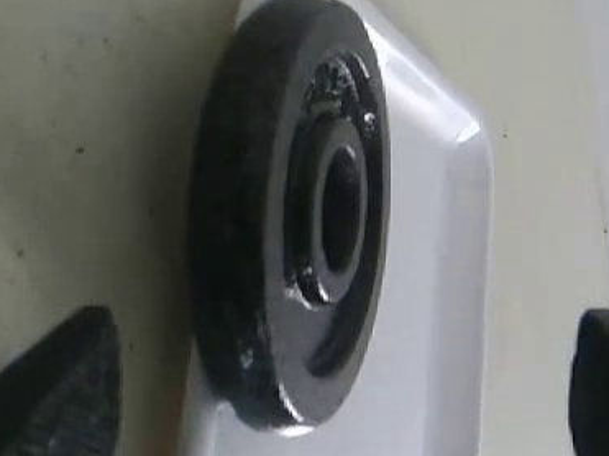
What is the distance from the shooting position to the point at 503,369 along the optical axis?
38.9cm

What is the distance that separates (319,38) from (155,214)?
0.151 ft

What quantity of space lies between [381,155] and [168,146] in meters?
0.06

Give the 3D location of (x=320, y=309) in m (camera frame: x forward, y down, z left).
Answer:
(0.174, 0.017, -0.004)

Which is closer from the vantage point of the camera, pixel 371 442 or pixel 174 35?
pixel 174 35

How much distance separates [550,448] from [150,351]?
0.39 meters

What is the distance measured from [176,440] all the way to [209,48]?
0.258 ft

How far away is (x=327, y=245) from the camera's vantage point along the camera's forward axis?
17.3 centimetres

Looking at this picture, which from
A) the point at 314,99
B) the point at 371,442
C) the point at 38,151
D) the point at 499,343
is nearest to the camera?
the point at 38,151

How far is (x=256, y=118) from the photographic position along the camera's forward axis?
138 millimetres

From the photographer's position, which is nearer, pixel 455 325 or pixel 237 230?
pixel 237 230

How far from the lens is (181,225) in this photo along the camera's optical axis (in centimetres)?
16.3

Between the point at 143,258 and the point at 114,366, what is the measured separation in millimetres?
42

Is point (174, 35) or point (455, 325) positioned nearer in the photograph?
point (174, 35)

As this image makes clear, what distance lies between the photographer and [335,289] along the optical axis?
6.72 inches

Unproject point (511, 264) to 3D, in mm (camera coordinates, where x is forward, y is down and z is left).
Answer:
(403, 19, -103)

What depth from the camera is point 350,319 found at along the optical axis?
0.19 meters

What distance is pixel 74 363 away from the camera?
101mm

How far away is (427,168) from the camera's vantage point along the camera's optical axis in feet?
0.94

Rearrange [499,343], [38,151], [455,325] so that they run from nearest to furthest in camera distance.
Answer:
[38,151], [455,325], [499,343]

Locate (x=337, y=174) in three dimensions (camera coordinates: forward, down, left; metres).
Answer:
(0.175, -0.012, -0.007)

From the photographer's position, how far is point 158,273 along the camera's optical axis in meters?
0.16

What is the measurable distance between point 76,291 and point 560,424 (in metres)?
0.44
